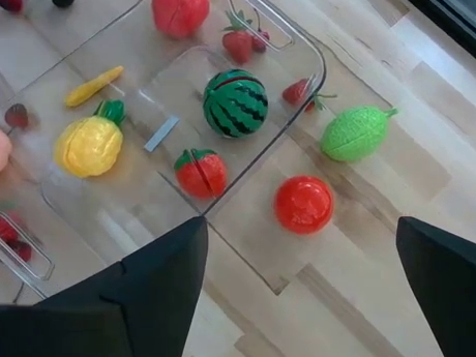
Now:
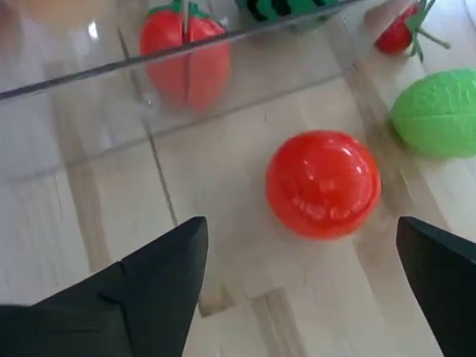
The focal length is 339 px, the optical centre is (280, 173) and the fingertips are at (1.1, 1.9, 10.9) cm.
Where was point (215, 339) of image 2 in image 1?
[289, 303]
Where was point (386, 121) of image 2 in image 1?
[322, 152]
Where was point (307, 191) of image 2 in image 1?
[299, 212]
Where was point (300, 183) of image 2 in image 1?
[294, 210]
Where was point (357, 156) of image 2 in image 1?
[313, 185]
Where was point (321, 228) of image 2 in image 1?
[313, 226]
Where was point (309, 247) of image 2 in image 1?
[313, 237]
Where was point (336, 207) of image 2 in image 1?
[317, 213]
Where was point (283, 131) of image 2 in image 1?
[270, 182]
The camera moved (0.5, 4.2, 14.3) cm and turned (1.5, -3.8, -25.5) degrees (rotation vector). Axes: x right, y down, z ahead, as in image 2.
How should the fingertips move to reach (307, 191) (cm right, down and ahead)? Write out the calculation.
Match in image 1: (299, 212)
Lens distortion: small
Corrected for the turn = (299, 212) rotated by (-1.5, 3.8, 25.5) degrees = (300, 230)
Disparity in y = 230 - 191 = 39 px
Pixels from centre = 230 - 173 = 57 px
Depth = (focal length * move down - pixels from centre * move ahead) / disparity = (339 * 4.2 - 57 * 14.3) / 39 = (1423.8 - 815.1) / 39 = 608.7 / 39 = 15.6 cm
Right of the camera = (x - centre x) * depth / focal length = (307 - 280) * 15.6 / 339 = 1.2 cm
Down from the camera = (y - centre y) * depth / focal length = (191 - 173) * 15.6 / 339 = 0.8 cm
Offset = (right, down, depth) - fingertips = (1.2, 0.8, 15.6) - (1.1, 1.9, 10.9) = (0.1, -1.1, 4.7) cm
Between the fingers? no
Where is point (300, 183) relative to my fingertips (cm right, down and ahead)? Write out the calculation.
Match in image 1: (294, 210)
Lens distortion: small
Corrected for the turn = (294, 210) rotated by (-1.5, 3.8, 25.5) degrees = (297, 226)
Disparity in y = 226 - 183 = 43 px
Pixels from centre = 226 - 173 = 53 px
Depth = (focal length * move down - pixels from centre * move ahead) / disparity = (339 * 4.2 - 53 * 14.3) / 43 = (1423.8 - 757.9) / 43 = 665.9 / 43 = 15.5 cm
Right of the camera = (x - centre x) * depth / focal length = (300 - 280) * 15.5 / 339 = 0.9 cm
Down from the camera = (y - centre y) * depth / focal length = (183 - 173) * 15.5 / 339 = 0.5 cm
Offset = (right, down, depth) - fingertips = (0.9, 0.5, 15.5) - (1.1, 1.9, 10.9) = (-0.2, -1.4, 4.6) cm
Between the fingers? no
